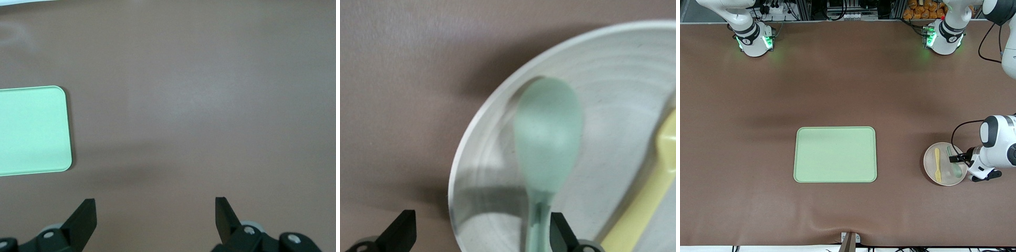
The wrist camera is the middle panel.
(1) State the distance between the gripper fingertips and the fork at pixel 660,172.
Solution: around 4.9 in
